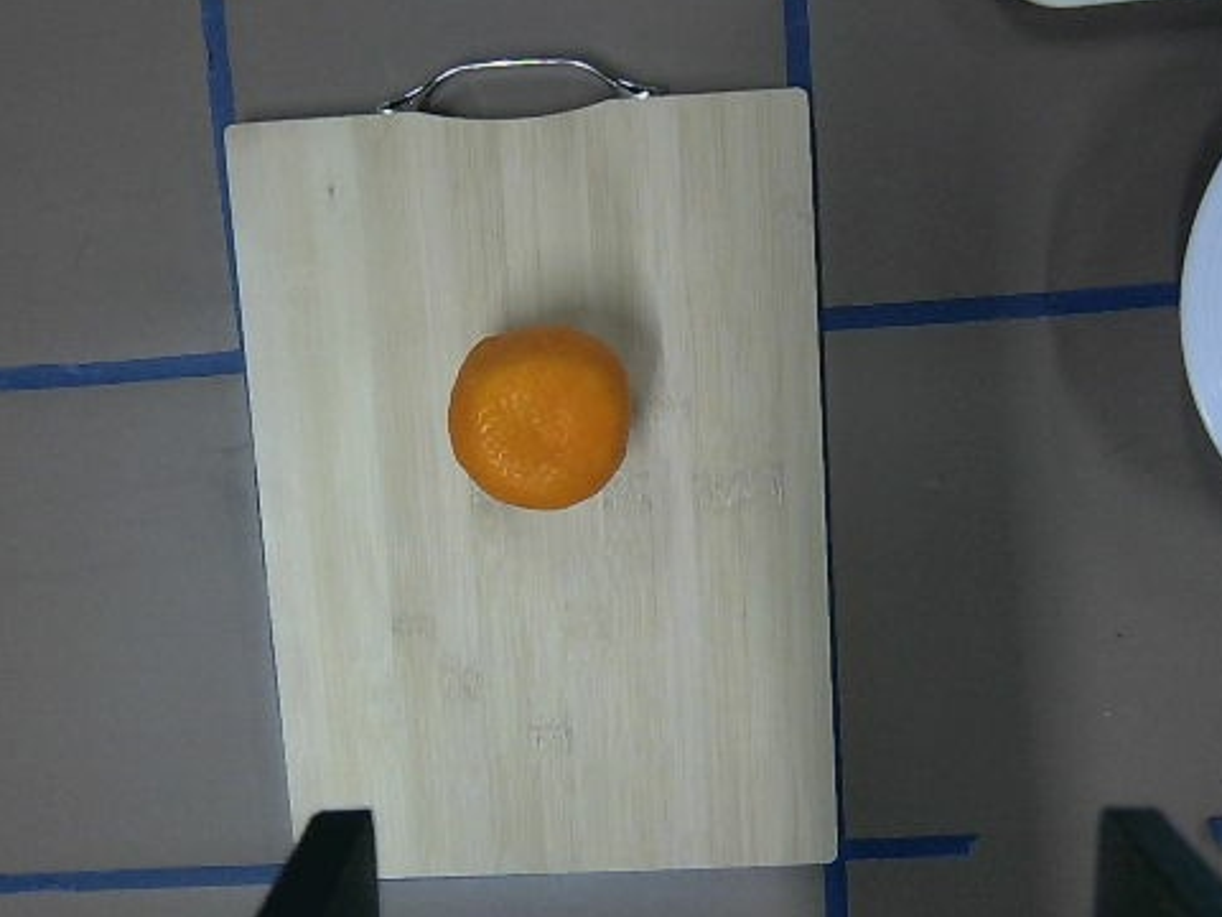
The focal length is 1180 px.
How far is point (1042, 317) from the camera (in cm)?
49.0
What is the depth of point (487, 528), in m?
0.501
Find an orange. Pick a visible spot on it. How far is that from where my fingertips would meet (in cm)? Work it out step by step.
Where the fingertips would meet: at (726, 839), depth ≈ 16.0 cm
Orange: at (538, 413), depth ≈ 43.1 cm
Ahead = object depth − fingertip depth = 43.1 − 16.0 = 27.1 cm
Right of the fingertips ≈ -4.9 cm
Down from the fingertips ≈ -5.7 cm
Total distance = √(ahead² + right² + down²) = √(27.1² + (-4.9)² + (-5.7)²) = 28.1 cm
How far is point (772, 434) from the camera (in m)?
0.493
